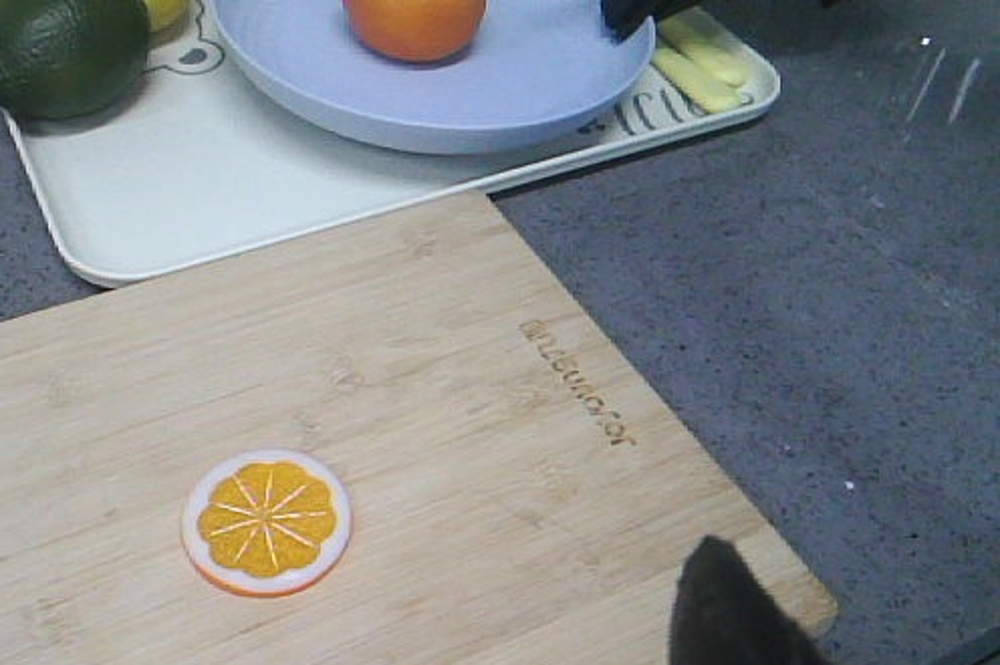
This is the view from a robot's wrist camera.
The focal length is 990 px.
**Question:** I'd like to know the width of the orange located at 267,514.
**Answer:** 5.6 centimetres

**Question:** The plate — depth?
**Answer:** 53.7 centimetres

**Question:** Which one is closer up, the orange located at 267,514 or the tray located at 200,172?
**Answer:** the orange

